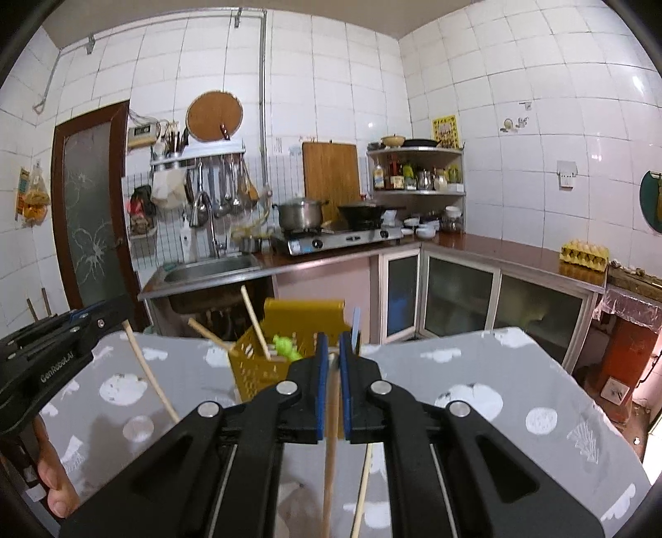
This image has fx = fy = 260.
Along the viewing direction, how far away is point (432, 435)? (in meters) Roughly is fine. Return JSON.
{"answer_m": 0.06}
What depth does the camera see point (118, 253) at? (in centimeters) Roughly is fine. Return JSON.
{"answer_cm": 118}
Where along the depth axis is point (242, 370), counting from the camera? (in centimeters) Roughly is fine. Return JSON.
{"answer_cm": 27}
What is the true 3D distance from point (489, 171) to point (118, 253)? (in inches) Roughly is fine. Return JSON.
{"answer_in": 100}
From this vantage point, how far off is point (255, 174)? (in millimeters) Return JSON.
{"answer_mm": 1488}
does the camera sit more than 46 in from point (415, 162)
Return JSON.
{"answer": true}
